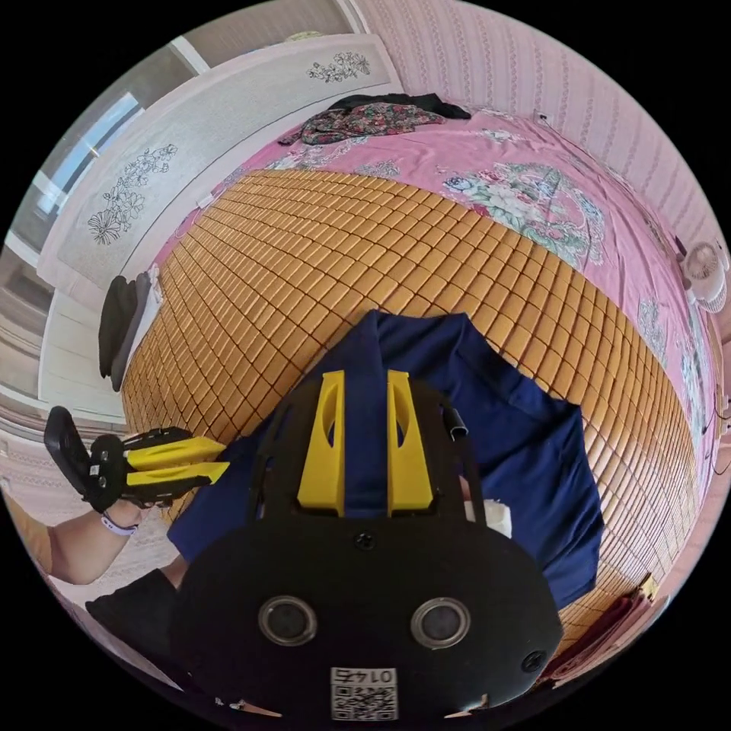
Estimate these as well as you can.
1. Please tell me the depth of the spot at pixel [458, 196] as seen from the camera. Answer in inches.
Roughly 10 in.
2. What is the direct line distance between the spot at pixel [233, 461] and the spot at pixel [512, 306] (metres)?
They're about 0.38 m apart.
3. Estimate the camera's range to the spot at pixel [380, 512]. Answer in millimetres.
The depth is 183 mm.
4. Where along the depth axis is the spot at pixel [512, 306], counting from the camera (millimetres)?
I'd estimate 205 mm.
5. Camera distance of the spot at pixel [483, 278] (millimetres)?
About 219 mm from the camera.
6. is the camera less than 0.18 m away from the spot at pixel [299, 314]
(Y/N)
N.
